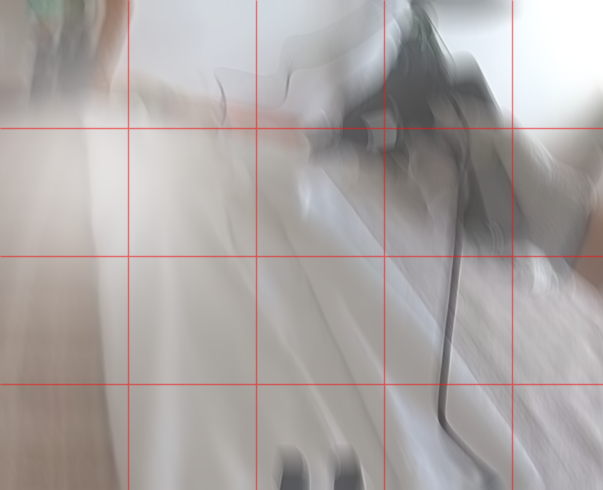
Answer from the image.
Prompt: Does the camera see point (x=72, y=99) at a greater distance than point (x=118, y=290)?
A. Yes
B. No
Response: A.

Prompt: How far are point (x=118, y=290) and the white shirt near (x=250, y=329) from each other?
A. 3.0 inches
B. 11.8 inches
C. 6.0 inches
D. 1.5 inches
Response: A.

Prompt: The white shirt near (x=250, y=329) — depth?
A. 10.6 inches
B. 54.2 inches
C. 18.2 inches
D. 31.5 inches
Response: A.

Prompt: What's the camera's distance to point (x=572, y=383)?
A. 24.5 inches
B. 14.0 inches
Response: B.

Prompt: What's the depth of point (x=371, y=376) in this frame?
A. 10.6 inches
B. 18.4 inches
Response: A.

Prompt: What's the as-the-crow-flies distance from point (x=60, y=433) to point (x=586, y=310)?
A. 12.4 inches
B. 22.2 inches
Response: B.

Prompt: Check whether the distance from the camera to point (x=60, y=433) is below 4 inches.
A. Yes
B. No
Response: B.

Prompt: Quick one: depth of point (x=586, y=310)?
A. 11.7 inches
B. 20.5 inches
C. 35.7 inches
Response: B.

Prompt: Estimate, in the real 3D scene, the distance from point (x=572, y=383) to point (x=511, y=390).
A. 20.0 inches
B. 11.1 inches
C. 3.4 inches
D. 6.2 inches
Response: C.

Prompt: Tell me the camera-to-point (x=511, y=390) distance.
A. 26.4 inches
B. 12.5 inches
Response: B.

